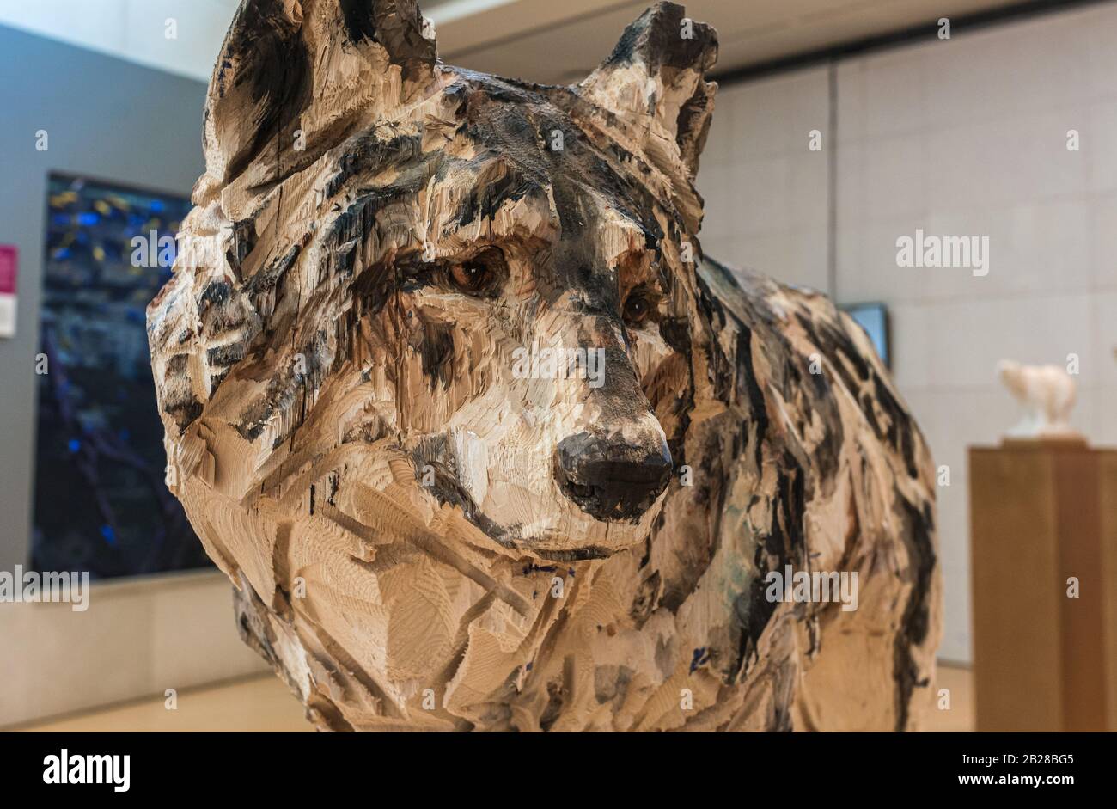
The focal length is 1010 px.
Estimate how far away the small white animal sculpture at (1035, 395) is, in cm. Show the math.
Endpoints: (1000, 381), (1075, 381)
True size ~ 23.5 cm
Size in the image = 1075 - 1000 = 75 px
Distance from the camera = focal length * true size / size in the image = 1010 * 23.5 / 75 = 316.5 cm
